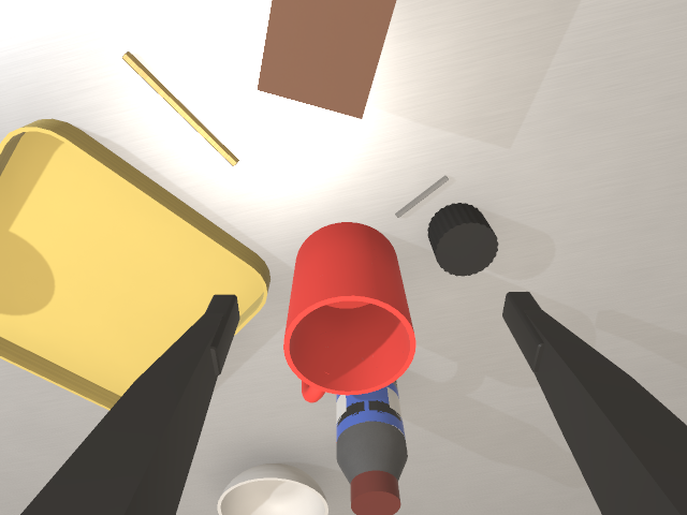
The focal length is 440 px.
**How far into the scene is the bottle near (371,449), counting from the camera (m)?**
0.277 metres.

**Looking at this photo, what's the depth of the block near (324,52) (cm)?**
Its depth is about 18.4 centimetres.

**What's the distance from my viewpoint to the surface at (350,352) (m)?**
0.276 metres or so.

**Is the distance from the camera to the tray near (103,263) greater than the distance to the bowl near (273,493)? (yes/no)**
No.

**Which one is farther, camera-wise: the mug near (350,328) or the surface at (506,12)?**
The mug near (350,328) sits farther back.

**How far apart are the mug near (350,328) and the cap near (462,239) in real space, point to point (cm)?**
About 9.4 centimetres, straight-line.

